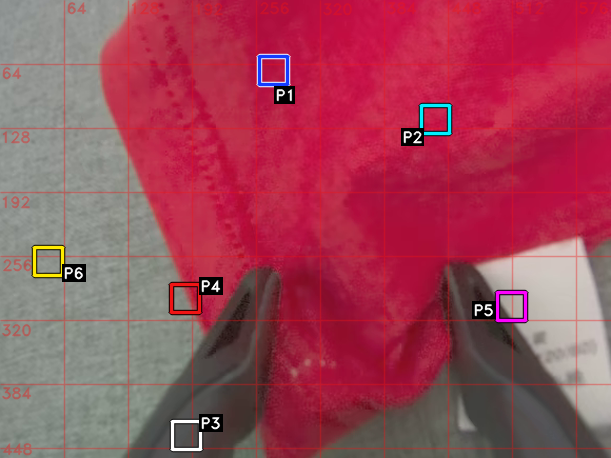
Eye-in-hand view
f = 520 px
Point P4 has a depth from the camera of 11.2 cm.
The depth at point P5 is 9.1 cm.
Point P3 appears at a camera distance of 6.9 cm.
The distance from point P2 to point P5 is 3.8 cm.
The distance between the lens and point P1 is 11.1 cm.
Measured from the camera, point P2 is 9.6 cm away.
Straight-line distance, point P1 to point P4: 5.2 cm.
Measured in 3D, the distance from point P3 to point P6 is 7.9 cm.
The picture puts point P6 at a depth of 13.0 cm.
